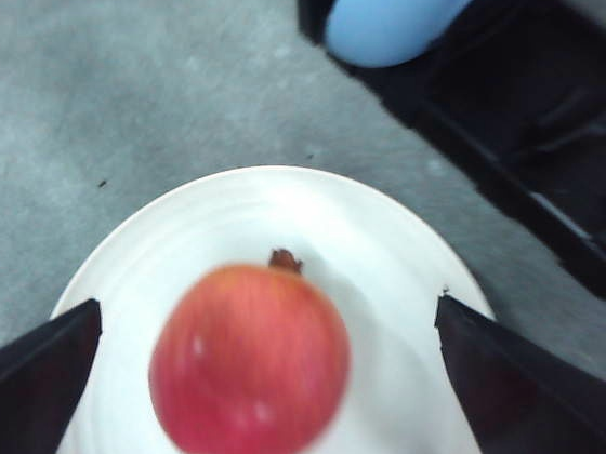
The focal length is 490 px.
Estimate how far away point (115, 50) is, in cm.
32.0
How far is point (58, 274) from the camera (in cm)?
26.2
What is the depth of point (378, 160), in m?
0.27
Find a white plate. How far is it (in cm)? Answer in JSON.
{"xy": [381, 263], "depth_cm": 23.9}
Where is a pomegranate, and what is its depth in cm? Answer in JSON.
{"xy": [249, 368], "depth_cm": 15.9}
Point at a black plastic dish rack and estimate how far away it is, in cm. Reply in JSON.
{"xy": [505, 94], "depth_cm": 25.1}
